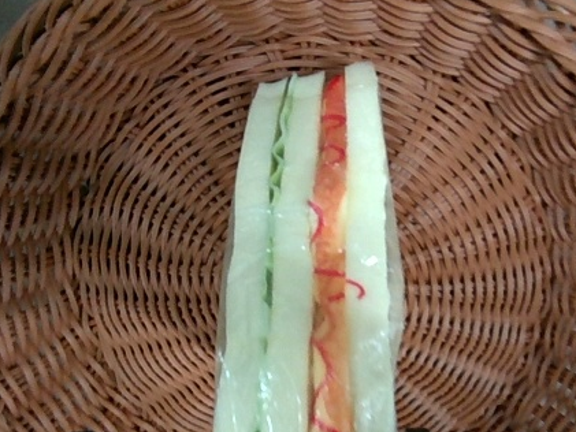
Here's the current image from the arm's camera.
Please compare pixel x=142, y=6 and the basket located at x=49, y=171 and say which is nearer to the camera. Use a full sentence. The nearer to the camera, of pixel x=142, y=6 and the basket located at x=49, y=171, is pixel x=142, y=6.
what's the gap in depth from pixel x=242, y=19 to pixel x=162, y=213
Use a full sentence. Depth-wise, pixel x=162, y=213 exceeds pixel x=242, y=19 by 3.5cm.
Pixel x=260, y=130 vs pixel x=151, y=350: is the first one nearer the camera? yes
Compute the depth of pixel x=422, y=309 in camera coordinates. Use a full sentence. In this image, the depth of pixel x=422, y=309 is roughly 23.8cm.
